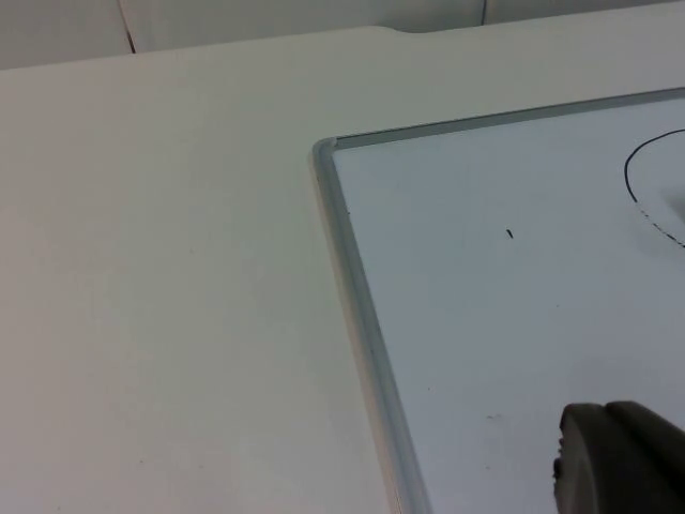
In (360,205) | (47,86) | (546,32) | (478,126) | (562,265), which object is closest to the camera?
(562,265)

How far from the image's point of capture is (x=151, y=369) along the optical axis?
44.3 cm

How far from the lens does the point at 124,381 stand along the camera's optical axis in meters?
0.438

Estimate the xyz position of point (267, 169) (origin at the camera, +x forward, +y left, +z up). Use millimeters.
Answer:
(579, 70, 87)

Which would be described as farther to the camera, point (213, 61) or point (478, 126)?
point (213, 61)

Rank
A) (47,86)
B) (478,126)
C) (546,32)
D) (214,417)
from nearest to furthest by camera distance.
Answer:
1. (214,417)
2. (478,126)
3. (47,86)
4. (546,32)

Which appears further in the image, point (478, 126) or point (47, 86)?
point (47, 86)

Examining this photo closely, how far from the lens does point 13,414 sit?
1.385ft

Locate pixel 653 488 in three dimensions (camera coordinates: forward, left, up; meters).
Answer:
(0.087, -0.040, -0.029)

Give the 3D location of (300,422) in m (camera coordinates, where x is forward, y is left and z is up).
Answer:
(0.417, 0.030, -0.098)

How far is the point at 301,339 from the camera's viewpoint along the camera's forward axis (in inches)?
18.05

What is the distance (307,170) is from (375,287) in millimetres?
146

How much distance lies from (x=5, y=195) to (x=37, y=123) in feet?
0.327

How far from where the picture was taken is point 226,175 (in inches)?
22.65

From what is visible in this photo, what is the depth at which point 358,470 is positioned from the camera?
0.396 meters

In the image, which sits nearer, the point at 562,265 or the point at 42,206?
the point at 562,265

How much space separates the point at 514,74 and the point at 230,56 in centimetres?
29.6

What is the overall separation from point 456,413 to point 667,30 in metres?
0.548

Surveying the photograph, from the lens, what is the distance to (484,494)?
1.263 ft

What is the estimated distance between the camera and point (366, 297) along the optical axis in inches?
18.99

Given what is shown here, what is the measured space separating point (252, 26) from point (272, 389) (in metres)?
0.455

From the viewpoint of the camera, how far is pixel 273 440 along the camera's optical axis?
40.9cm

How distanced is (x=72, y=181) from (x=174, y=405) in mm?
252
